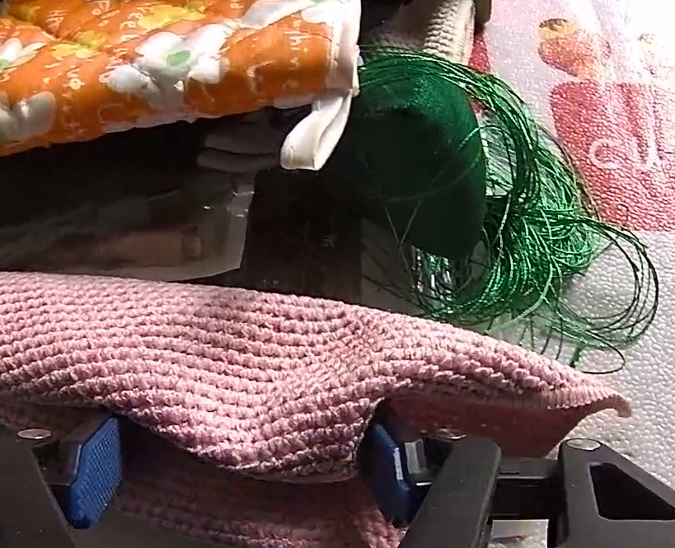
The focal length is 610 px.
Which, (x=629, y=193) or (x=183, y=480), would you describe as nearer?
(x=183, y=480)

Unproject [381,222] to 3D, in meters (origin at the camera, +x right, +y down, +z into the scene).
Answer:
(0.014, -0.016, 0.201)

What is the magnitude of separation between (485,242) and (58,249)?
0.468ft

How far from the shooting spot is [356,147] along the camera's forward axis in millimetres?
176

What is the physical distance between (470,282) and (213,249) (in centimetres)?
8.2

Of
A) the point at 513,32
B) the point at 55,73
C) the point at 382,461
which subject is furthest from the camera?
the point at 513,32

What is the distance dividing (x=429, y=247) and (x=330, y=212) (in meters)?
0.04

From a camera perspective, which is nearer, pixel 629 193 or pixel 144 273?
pixel 144 273

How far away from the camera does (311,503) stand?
13.5 centimetres

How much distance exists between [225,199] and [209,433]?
103 millimetres

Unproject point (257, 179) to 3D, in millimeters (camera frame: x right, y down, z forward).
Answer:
(-29, -35, 223)

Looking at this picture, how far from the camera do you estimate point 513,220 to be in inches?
7.56

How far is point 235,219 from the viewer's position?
0.20 m

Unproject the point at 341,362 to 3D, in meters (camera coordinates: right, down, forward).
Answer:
(0.001, 0.018, 0.126)

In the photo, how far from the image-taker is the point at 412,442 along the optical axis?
10.3cm

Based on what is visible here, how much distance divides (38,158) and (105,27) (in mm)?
62

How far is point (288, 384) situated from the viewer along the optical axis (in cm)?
12.8

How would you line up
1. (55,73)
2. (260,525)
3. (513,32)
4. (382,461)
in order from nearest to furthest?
(382,461) < (260,525) < (55,73) < (513,32)

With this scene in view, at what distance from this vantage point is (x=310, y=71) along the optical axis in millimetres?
156

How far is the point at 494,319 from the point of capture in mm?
194

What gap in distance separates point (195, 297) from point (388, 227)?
7.6 centimetres

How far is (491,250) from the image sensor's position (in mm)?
193
